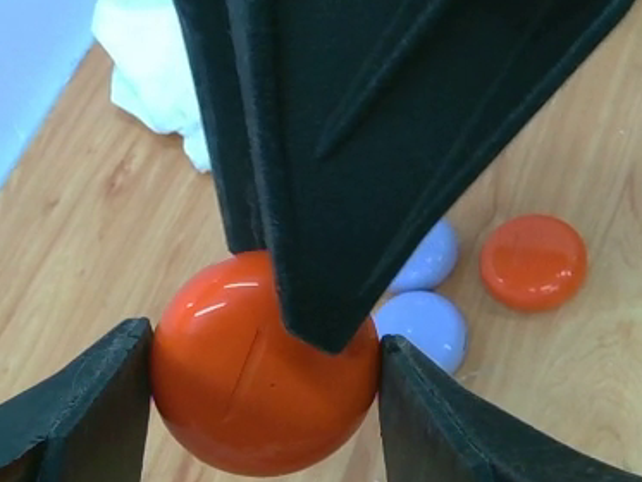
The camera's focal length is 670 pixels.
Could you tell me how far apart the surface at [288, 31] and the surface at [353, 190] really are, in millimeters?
27 mm
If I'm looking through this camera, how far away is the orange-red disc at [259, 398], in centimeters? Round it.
13 cm
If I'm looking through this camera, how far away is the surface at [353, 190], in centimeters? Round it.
11 cm
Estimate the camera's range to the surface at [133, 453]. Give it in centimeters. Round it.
12 cm
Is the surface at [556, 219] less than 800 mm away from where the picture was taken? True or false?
True
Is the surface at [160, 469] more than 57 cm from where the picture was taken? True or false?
False
